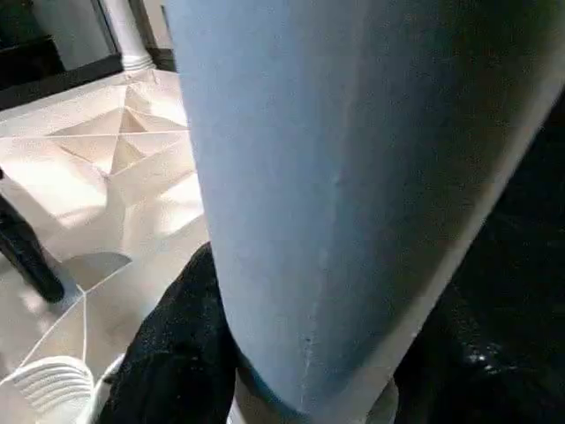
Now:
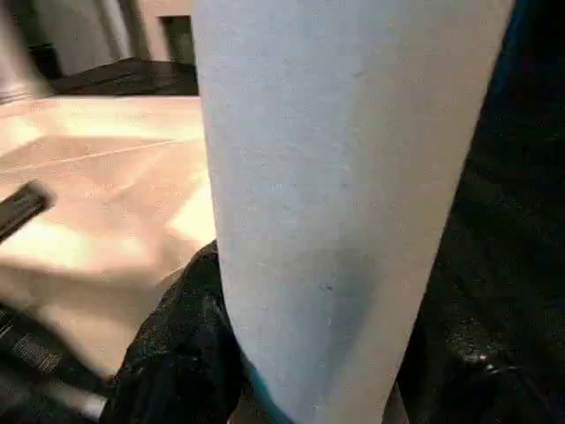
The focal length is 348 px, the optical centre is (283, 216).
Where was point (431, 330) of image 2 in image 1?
on the gripper
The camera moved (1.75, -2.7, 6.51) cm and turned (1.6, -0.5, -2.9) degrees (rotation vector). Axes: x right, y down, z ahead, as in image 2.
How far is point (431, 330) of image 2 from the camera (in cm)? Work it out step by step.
Match in image 1: it moves with the camera, so can't triangulate
Depth ≈ 6.9 cm
